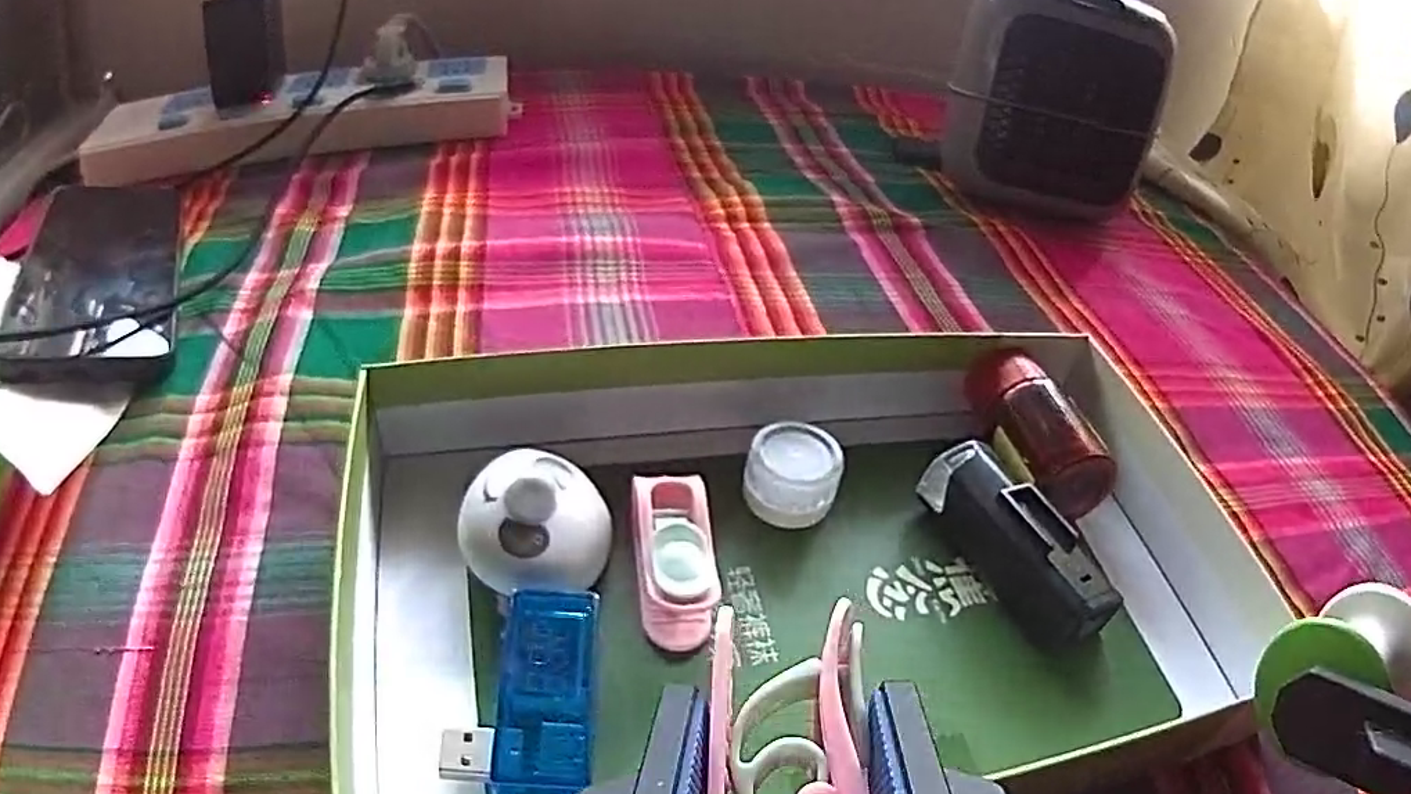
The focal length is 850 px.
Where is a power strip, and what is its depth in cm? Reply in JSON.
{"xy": [454, 100], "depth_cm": 39.0}
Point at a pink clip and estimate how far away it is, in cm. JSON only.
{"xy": [679, 582], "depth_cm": 19.9}
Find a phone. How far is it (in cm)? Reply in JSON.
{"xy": [108, 250], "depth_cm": 26.8}
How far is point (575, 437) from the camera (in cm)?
25.1
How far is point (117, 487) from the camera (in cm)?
21.2
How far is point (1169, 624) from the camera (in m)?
0.244
